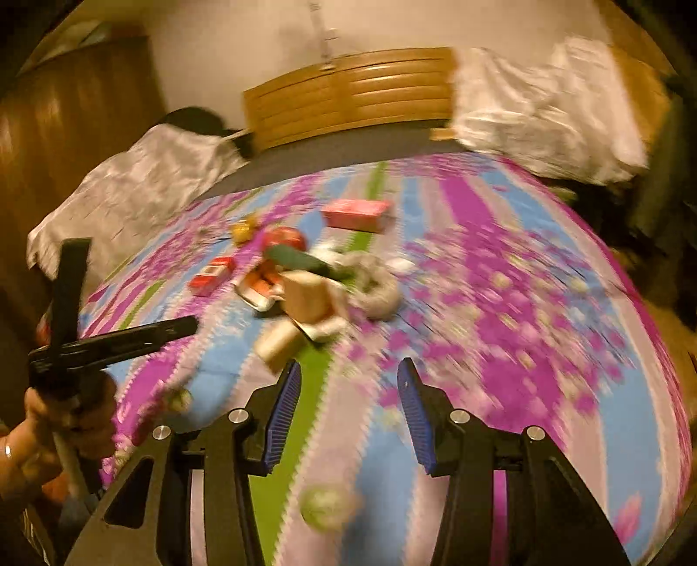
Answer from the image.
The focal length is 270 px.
### Which is at a greater distance from the camera, the surface at x=448, y=450 or the surface at x=238, y=96?
surface at x=238, y=96

### Let me know the depth of the surface at x=164, y=109. Give it in inches. A rough figure will do.
58

### Compared to the surface at x=521, y=409, how much farther from the lens is the surface at x=512, y=312? Give it in inches. A rough figure will do.
3

### How far into the scene is the surface at x=242, y=255, counting from the camera? Give it in inches. A rough figure will do.
20

